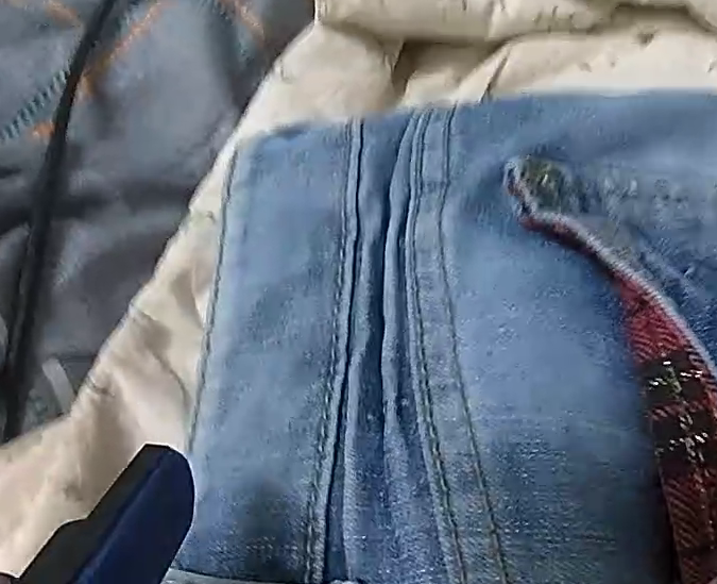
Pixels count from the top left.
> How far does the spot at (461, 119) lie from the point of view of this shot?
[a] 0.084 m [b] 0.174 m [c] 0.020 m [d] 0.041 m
b
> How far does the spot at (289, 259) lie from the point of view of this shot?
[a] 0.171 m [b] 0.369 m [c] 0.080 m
a
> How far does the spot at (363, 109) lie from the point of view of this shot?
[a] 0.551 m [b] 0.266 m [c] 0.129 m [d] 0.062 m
b
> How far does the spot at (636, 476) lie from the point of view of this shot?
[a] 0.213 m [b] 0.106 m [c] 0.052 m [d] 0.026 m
b
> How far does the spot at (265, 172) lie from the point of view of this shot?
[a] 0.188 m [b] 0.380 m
a
